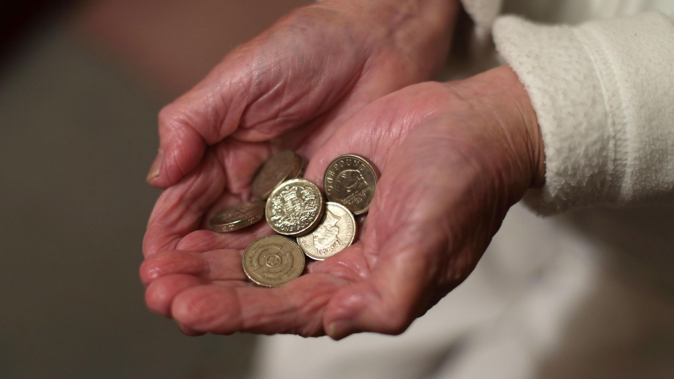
How broad is the tarnished coin seen at (273, 260)? Answer: ~23 millimetres.
